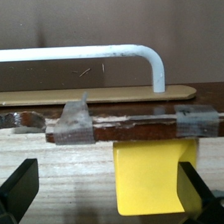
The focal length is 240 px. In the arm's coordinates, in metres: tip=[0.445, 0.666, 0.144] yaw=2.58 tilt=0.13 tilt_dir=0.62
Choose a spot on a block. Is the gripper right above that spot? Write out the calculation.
Block: pixel (150, 177)
Where the gripper would land: (110, 166)
Offset right in the image ≈ 0.026 m
Offset up in the image ≈ 0.001 m
Image right, in the arm's axes = (cos(yaw), sin(yaw)) = (cos(2.58), sin(2.58)) = (-0.846, 0.533)
Image up, in the arm's axes = (-sin(yaw), cos(yaw)) = (-0.533, -0.846)
Move = offset right × image right + offset up × image up = 0.026 × (-0.846, 0.533) + 0.001 × (-0.533, -0.846) = (-0.023, 0.013) m
New position = tip + move = (0.445, 0.666) + (-0.023, 0.013) = (0.422, 0.679) m
Distance to move = √((-0.023)² + 0.013²) = 0.026 m
Lined up (within 0.02 m)? 0.026 ≥ 0.02, so no
